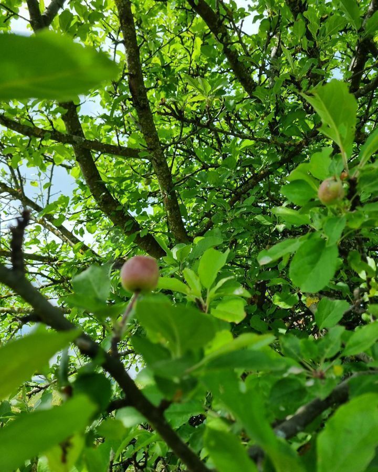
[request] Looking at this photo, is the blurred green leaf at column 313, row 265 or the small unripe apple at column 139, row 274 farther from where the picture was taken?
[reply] the blurred green leaf
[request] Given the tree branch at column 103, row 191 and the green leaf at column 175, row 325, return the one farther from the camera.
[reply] the tree branch
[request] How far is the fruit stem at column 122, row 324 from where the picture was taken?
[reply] roughly 32.8 cm
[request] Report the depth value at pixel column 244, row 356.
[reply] roughly 31.1 cm
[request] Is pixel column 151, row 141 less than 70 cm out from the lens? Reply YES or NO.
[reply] NO
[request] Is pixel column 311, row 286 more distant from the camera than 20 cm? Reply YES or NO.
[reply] YES
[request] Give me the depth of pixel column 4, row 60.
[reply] roughly 24.4 cm
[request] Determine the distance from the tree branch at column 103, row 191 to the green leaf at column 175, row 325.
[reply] roughly 138.5 cm
